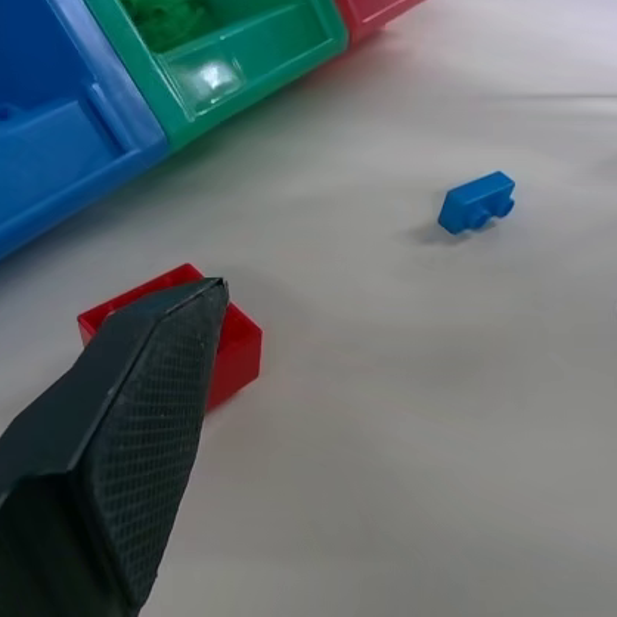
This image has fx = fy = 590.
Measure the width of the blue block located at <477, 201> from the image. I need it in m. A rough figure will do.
0.02 m.
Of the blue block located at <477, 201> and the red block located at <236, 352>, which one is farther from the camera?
The blue block.
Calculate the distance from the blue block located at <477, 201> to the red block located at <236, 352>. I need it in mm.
115 mm.
